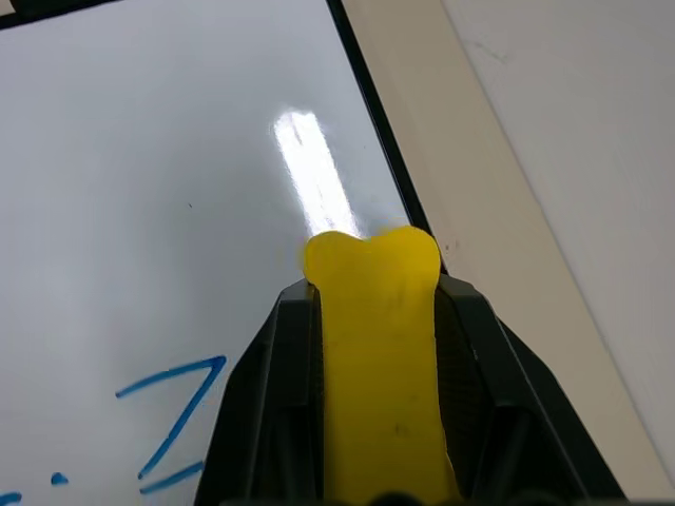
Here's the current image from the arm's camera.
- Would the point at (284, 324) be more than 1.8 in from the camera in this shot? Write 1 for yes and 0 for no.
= 1
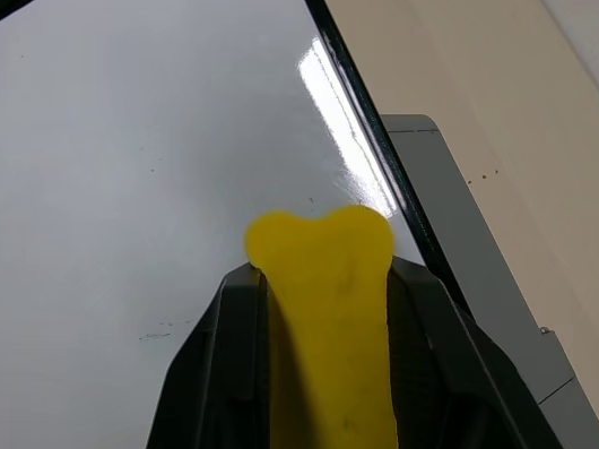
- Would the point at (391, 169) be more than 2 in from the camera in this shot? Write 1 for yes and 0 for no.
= 1
